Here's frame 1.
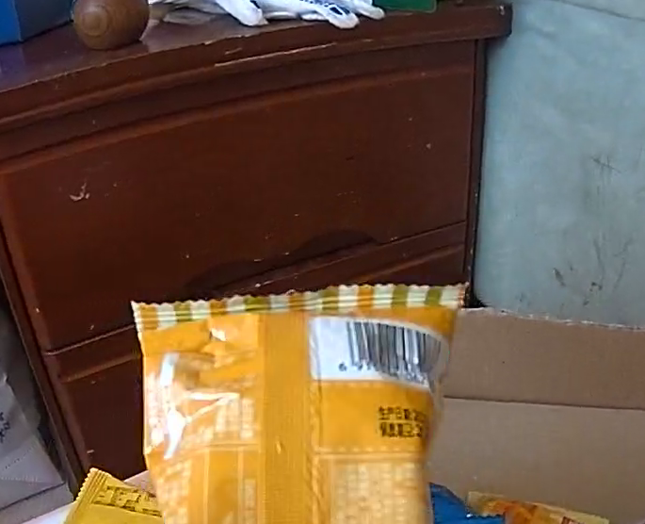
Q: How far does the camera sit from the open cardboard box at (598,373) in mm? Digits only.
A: 363
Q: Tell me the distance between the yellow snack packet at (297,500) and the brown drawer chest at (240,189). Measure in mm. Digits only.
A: 450
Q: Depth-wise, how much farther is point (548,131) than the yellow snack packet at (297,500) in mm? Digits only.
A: 468
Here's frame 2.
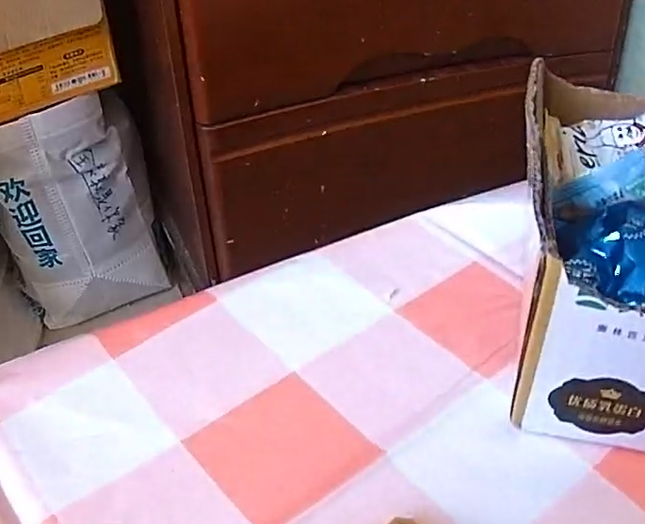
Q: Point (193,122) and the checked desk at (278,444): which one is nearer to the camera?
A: checked desk at (278,444)
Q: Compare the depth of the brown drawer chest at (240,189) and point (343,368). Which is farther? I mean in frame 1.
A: brown drawer chest at (240,189)
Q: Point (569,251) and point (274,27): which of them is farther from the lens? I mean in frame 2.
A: point (274,27)
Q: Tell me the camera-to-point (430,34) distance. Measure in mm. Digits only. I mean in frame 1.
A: 561
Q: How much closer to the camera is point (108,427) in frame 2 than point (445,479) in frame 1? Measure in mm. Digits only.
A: 78
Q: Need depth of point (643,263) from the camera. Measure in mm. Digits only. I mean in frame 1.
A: 528
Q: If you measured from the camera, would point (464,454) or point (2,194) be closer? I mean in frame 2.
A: point (464,454)
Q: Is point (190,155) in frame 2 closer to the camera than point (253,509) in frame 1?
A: No.
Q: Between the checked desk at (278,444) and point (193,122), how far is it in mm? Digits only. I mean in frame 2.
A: 335
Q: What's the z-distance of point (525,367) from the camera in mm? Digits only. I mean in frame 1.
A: 372
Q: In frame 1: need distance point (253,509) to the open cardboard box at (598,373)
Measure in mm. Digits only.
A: 290
